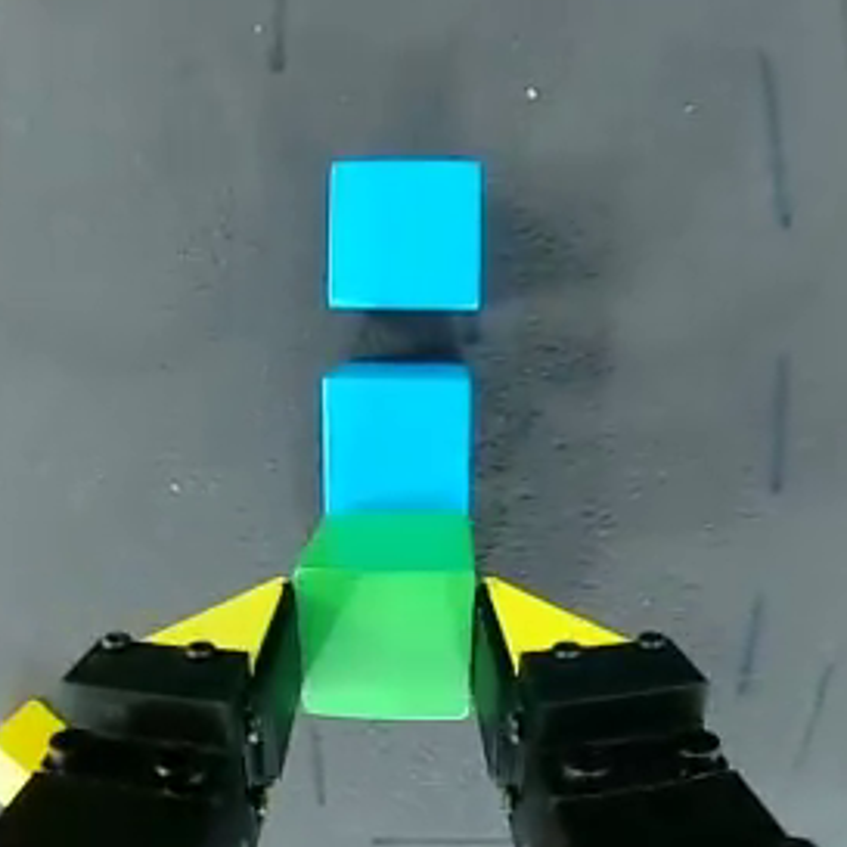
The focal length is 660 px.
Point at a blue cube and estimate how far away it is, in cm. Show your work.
Location: (404, 234)
Edge pixels: (330, 234), (479, 234)
Span in the image = 479 - 330 = 149 px
True span: about 2.9 cm
Distance = focal length * true span / span in the image = 660 * 2.9 / 149 = 12.8 cm
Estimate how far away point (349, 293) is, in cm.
13.0
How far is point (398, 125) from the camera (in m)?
0.154
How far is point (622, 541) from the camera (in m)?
0.159
